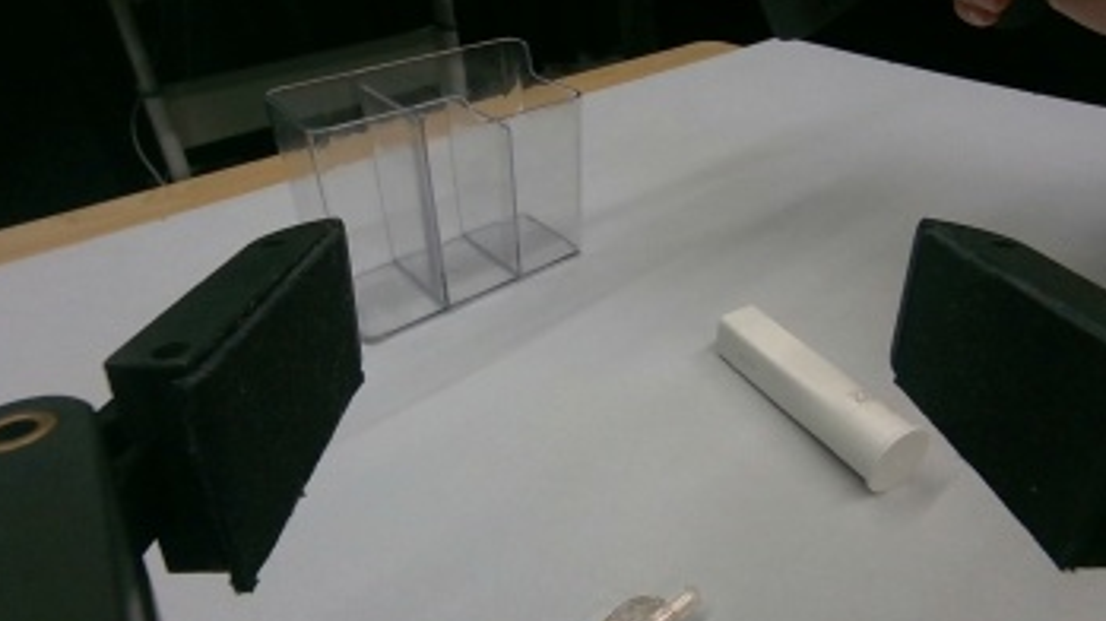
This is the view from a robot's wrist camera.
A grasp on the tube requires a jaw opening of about 2.6 centimeters.
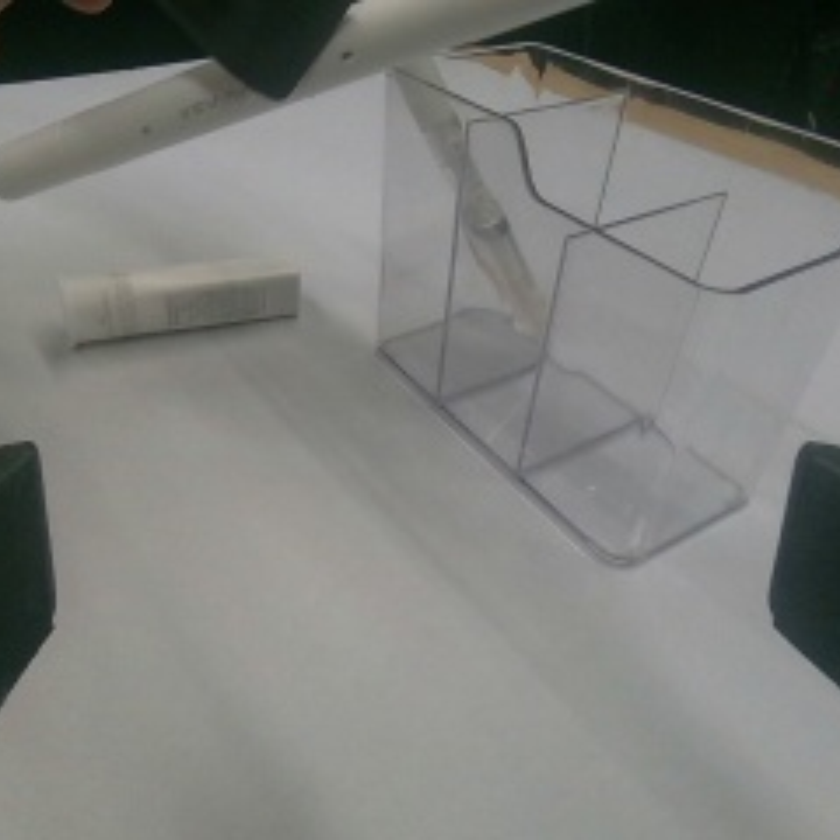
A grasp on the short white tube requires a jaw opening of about 2.3 centimeters.
